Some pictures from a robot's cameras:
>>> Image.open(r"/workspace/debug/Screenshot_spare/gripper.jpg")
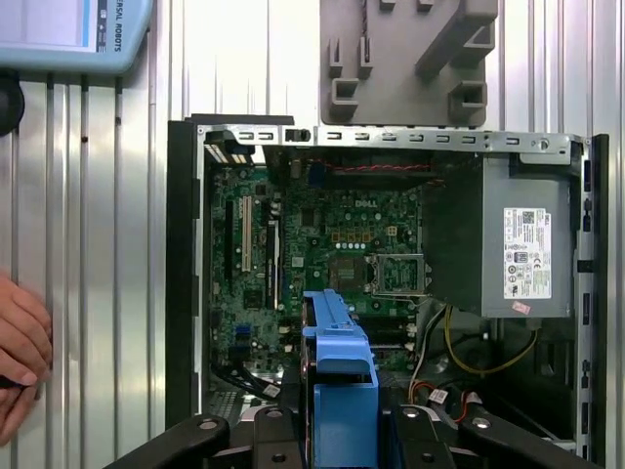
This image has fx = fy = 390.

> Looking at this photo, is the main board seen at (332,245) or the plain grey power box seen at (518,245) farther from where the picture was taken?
the main board
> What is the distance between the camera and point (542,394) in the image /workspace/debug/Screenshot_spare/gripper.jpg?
0.368 m
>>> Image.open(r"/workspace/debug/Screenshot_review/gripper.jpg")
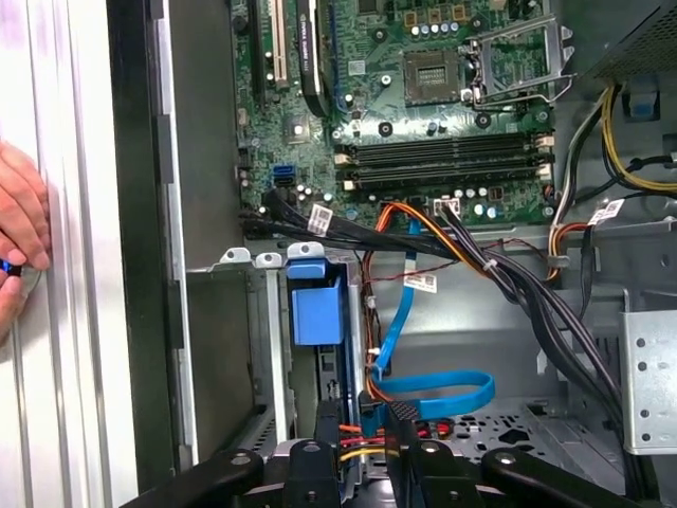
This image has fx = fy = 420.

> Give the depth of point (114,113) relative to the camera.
0.189 m
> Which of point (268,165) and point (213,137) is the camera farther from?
point (268,165)
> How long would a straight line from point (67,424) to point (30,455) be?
0.049 m
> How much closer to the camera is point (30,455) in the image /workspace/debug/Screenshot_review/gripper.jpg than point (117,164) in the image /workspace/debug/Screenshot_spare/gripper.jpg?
0.076 m
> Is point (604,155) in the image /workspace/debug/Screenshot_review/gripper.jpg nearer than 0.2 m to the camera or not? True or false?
false
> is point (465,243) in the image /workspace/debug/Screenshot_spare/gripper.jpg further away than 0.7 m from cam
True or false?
false
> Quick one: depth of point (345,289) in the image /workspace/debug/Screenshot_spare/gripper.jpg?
0.460 m
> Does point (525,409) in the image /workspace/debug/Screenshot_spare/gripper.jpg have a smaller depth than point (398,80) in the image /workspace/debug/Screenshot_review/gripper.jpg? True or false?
false
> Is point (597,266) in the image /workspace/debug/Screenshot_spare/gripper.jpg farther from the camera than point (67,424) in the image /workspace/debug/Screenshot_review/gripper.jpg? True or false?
false
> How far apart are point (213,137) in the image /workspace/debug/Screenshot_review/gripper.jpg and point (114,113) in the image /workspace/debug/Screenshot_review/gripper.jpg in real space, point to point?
0.098 m
